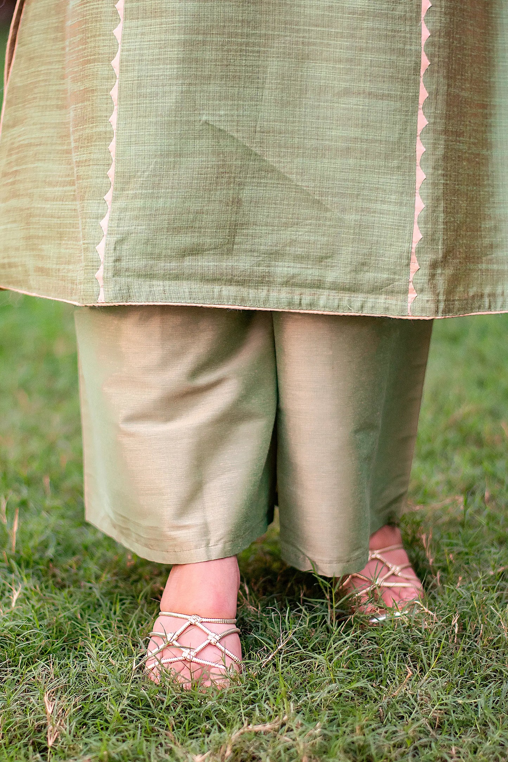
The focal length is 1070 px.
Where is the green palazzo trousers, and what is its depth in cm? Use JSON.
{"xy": [246, 430], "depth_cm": 108.4}
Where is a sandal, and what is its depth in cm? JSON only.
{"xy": [190, 651], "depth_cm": 105.9}
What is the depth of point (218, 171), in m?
0.969
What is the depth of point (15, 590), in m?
1.189
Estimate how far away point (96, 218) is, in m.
0.981
